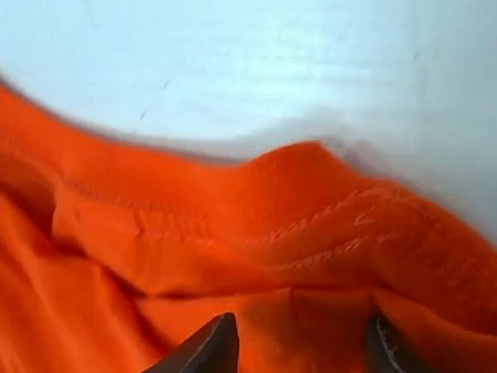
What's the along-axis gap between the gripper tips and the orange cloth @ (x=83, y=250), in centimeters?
around 5.3cm

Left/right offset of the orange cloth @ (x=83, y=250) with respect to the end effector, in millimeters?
left by 78mm

